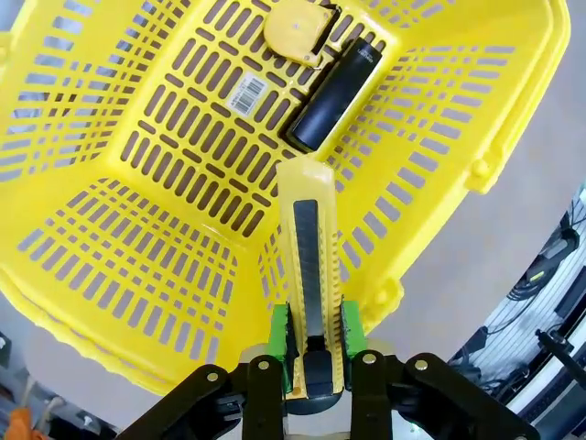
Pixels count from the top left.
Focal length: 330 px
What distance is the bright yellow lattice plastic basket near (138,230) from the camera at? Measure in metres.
0.268 metres
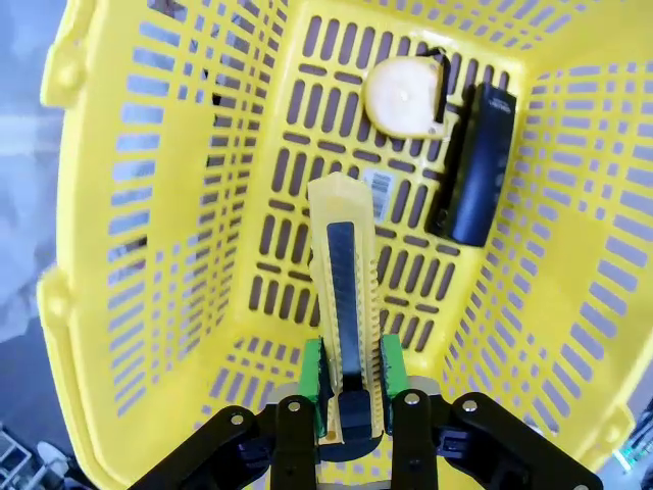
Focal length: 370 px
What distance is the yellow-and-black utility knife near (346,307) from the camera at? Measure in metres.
0.127 metres
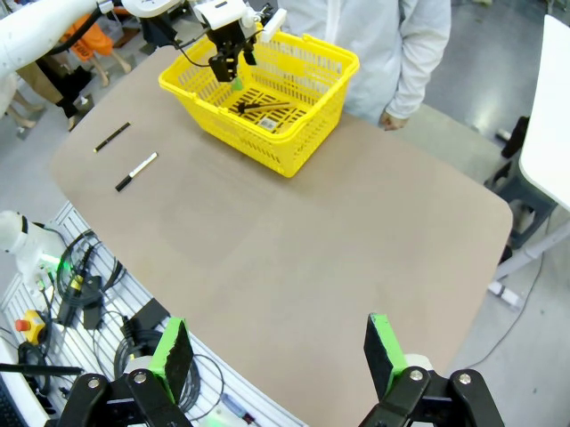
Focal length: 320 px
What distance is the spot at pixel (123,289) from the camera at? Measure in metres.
0.714 metres
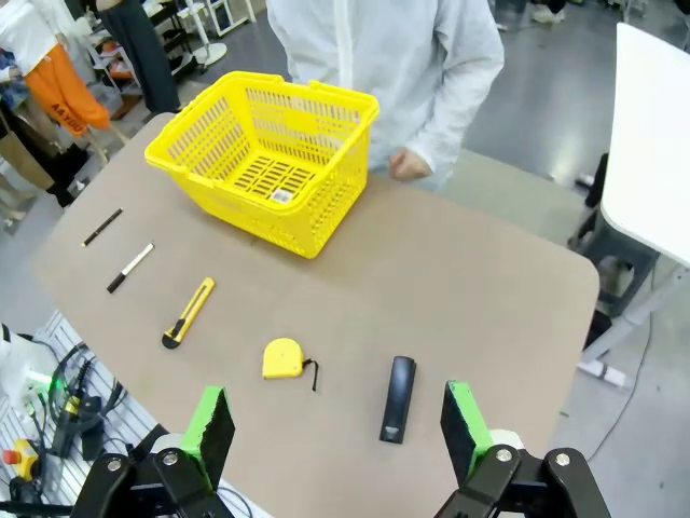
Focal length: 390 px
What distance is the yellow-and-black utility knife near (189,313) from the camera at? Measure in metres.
0.644 metres
